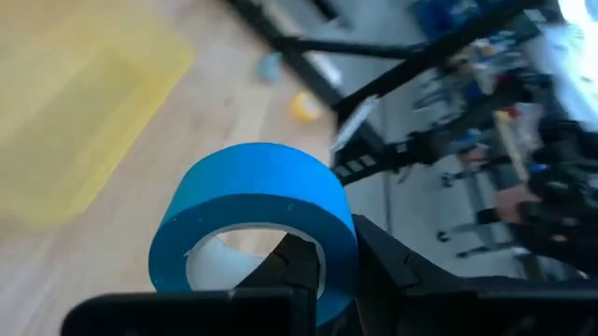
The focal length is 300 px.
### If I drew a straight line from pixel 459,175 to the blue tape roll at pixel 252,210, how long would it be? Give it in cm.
Roughly 448 centimetres

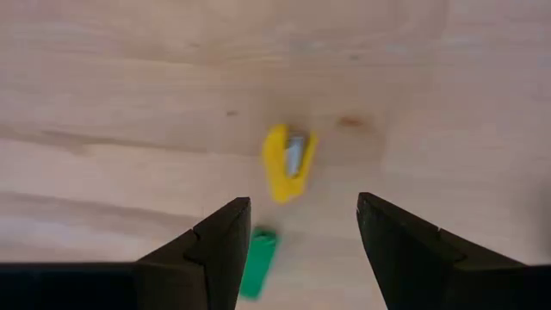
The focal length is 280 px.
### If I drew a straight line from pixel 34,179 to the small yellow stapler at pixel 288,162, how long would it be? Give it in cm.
Roughly 17 centimetres

